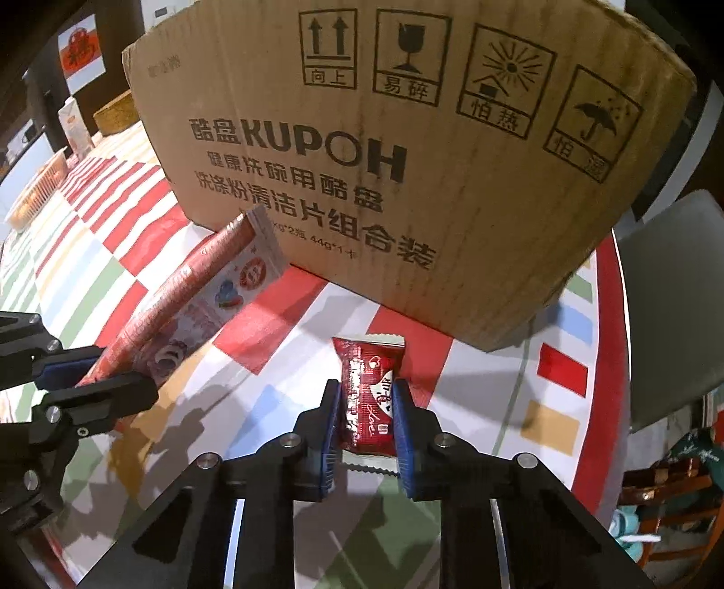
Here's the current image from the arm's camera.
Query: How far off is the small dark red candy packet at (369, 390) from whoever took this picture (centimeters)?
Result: approx. 11.0 cm
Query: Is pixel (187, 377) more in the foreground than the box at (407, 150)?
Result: no
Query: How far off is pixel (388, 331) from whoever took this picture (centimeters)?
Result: approx. 14.3 cm
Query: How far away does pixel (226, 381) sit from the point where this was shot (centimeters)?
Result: approx. 12.8 cm
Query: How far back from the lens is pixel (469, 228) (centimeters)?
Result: approx. 7.7 cm
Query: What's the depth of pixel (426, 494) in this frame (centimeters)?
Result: approx. 6.5 cm
